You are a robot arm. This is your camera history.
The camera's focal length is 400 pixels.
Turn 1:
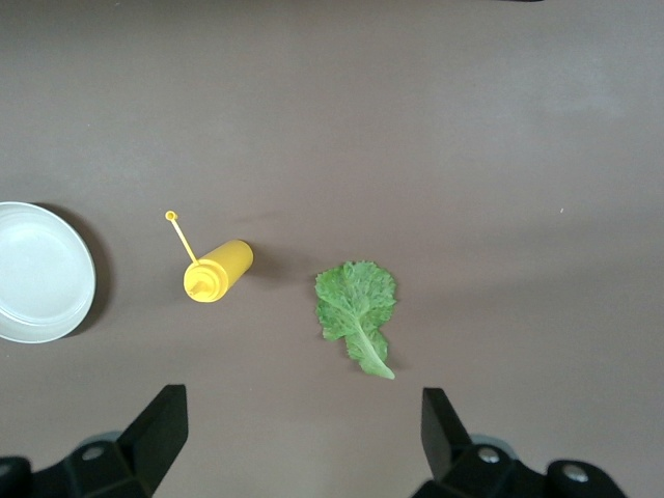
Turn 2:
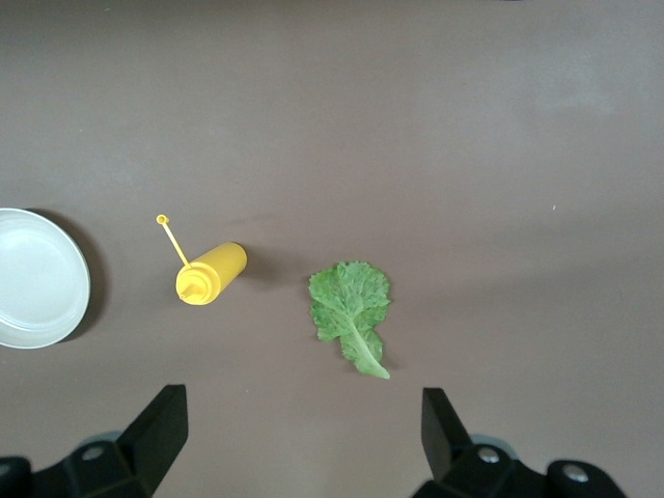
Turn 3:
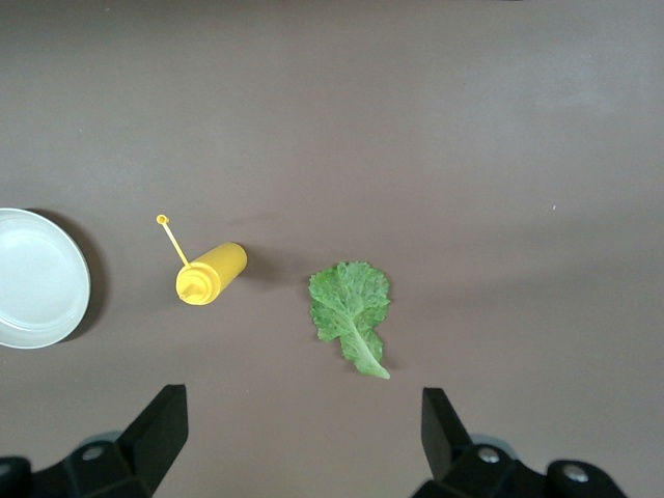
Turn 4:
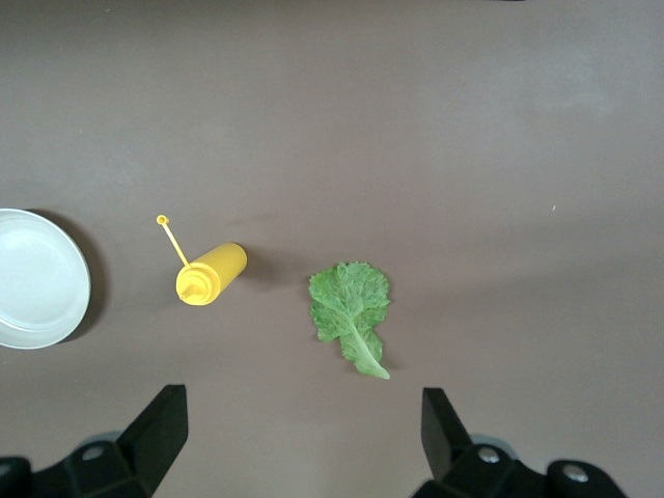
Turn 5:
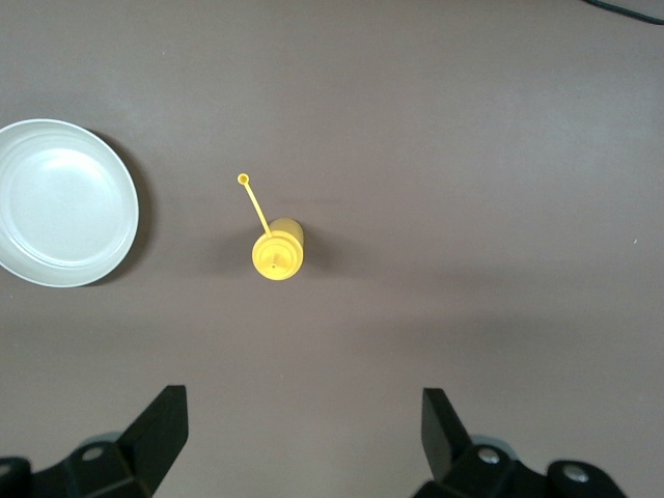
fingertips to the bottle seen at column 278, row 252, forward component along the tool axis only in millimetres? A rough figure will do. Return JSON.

{"result_mm": 207}

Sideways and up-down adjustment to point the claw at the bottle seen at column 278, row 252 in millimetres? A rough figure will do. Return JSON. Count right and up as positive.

{"right_mm": -38, "up_mm": 35}

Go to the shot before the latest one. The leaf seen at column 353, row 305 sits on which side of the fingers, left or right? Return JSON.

{"result": "right"}

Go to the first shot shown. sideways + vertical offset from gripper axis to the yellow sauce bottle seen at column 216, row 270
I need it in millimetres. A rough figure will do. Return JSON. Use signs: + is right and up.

{"right_mm": -110, "up_mm": 10}

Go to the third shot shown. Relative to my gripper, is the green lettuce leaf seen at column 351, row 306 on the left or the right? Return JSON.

{"result": "right"}

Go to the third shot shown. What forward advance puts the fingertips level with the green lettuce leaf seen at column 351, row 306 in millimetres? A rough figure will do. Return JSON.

{"result_mm": 382}

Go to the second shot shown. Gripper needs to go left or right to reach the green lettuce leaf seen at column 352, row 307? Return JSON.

{"result": "right"}

